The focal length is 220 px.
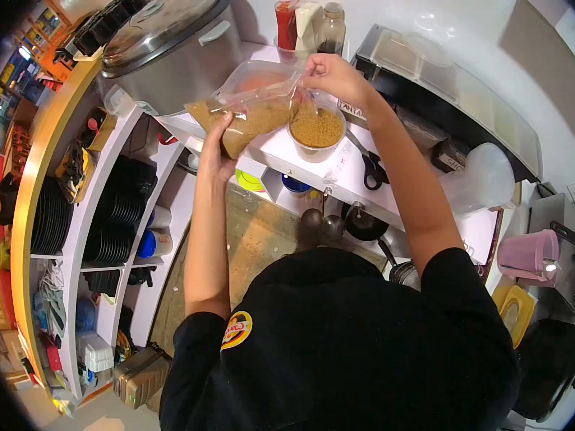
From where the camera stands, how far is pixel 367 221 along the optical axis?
125.7 centimetres

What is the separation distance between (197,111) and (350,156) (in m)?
0.337

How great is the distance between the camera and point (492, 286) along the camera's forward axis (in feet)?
1.222

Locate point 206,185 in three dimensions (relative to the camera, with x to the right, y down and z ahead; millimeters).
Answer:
(-134, -49, 344)

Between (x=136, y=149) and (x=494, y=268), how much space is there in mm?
1434

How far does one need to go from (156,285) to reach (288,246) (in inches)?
35.80

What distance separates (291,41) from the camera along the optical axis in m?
0.417

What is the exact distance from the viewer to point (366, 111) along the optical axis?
0.877 ft

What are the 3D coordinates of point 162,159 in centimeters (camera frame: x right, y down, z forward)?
(-61.9, -27.3, 93.6)

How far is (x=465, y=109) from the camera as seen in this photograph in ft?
0.852

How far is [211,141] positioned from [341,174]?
285mm

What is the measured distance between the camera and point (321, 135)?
15.30 inches

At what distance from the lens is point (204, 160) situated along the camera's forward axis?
332 mm

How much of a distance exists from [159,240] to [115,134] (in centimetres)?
70.1

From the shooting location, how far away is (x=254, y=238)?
134.1cm

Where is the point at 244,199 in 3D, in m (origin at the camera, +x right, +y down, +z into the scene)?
(-0.270, -0.103, 1.373)

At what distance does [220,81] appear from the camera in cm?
48.7

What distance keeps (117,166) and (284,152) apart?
26.88 inches
